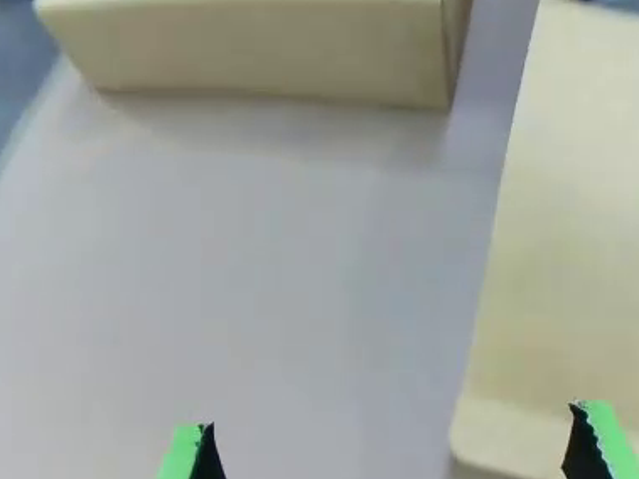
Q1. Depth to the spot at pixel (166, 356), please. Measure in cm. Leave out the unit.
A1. 29.6

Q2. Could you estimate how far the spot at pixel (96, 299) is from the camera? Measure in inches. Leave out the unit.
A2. 12.6

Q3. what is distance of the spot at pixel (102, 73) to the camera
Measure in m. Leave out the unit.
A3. 0.367

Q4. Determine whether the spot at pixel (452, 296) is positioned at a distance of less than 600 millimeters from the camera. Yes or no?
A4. Yes

